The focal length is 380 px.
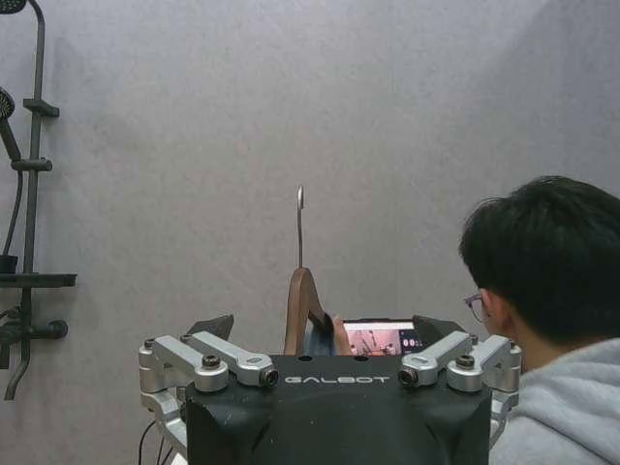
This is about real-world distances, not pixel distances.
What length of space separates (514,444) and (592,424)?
59mm

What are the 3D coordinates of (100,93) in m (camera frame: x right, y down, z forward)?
(-0.704, -0.486, 1.288)

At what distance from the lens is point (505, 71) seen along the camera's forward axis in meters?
1.382

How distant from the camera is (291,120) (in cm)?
132.0

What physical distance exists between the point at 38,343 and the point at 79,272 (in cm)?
26.0

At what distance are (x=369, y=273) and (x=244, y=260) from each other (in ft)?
1.402

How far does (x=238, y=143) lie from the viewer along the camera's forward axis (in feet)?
4.279

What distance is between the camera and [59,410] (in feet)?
3.983

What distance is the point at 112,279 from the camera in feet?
4.104

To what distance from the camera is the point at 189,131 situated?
4.255ft

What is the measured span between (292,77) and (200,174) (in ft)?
1.543

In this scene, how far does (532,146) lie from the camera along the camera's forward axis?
1.371 m

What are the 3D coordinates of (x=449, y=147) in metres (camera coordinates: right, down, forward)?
(0.509, -0.313, 1.350)

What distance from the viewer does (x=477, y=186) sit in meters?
1.348

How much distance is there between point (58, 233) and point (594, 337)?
55.72 inches

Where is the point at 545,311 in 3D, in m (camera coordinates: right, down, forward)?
(0.266, 0.085, 0.420)

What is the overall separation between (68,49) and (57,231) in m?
0.624

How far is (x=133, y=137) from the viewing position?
128.4cm
